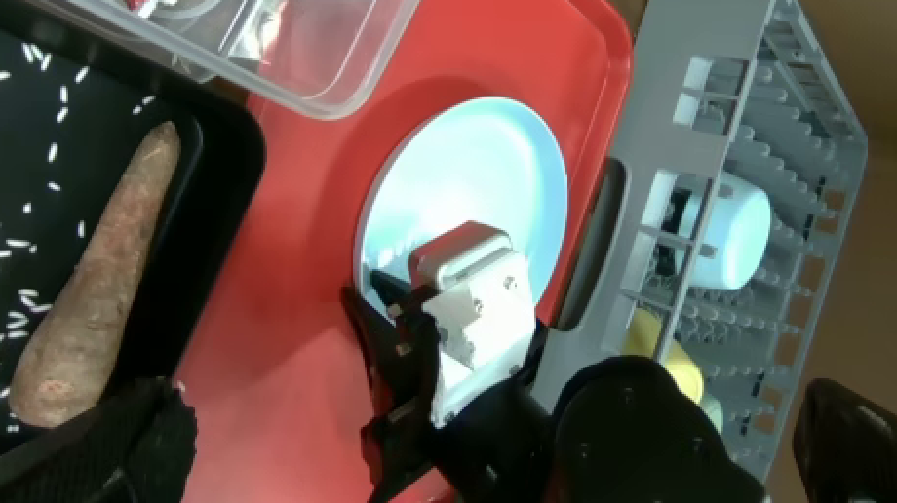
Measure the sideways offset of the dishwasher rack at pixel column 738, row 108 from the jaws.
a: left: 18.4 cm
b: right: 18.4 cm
b
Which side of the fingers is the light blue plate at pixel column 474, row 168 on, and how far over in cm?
Left: 1.3 cm
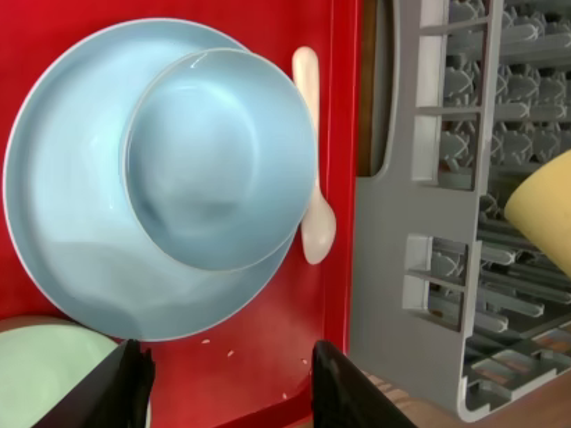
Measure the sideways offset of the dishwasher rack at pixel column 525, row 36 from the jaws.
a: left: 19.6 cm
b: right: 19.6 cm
b
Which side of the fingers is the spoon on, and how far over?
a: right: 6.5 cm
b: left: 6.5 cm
a
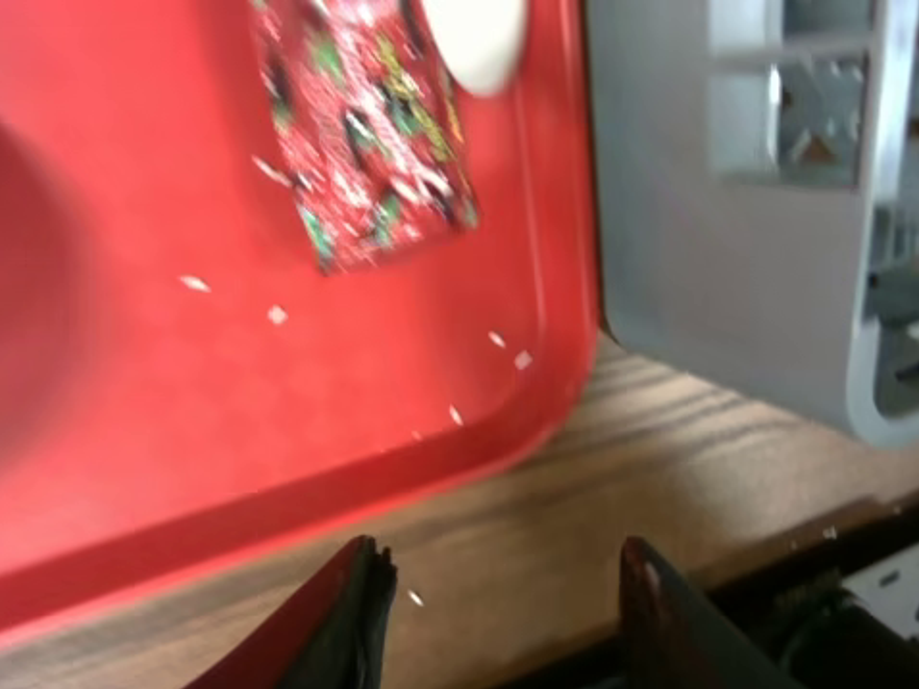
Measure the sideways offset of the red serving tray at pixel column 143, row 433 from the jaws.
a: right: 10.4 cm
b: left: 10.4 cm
b
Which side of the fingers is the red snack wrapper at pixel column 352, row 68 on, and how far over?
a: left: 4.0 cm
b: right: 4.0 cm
a
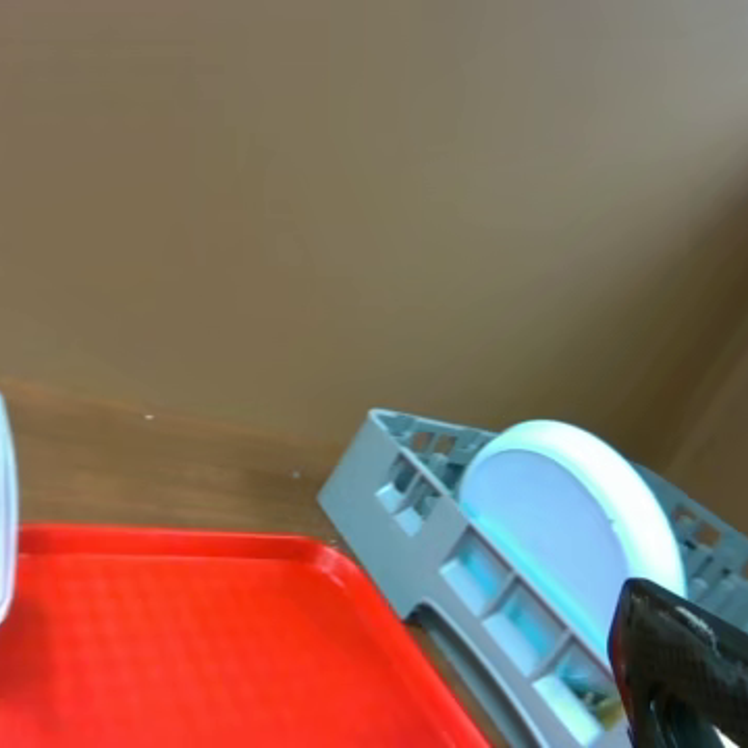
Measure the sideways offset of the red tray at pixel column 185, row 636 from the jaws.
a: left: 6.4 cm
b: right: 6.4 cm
a
